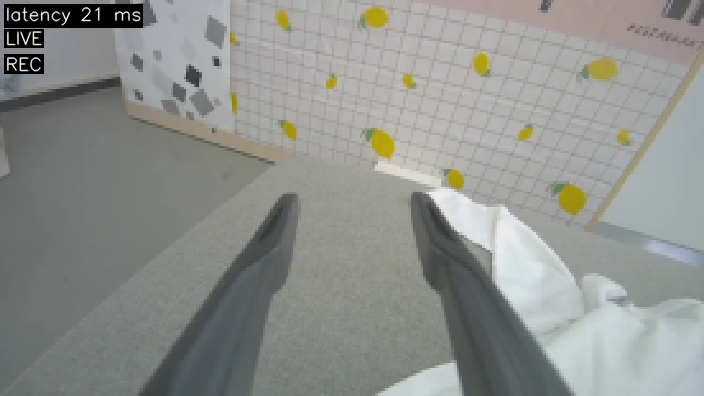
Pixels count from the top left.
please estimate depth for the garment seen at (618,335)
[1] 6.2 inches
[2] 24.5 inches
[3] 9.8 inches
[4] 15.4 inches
[3] 9.8 inches
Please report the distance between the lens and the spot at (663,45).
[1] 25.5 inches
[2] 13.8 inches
[1] 25.5 inches
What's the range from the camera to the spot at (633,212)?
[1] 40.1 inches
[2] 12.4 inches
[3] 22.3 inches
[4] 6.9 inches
[1] 40.1 inches
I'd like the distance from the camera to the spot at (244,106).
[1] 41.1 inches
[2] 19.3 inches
[1] 41.1 inches
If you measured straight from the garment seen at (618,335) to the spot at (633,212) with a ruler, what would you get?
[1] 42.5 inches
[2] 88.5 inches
[1] 42.5 inches
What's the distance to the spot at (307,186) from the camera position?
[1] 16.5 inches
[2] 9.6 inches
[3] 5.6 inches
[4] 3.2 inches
[1] 16.5 inches
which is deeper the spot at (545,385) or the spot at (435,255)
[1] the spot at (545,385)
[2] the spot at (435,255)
[2] the spot at (435,255)
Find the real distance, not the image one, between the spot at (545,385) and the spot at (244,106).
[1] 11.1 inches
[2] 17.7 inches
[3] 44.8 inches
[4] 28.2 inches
[3] 44.8 inches
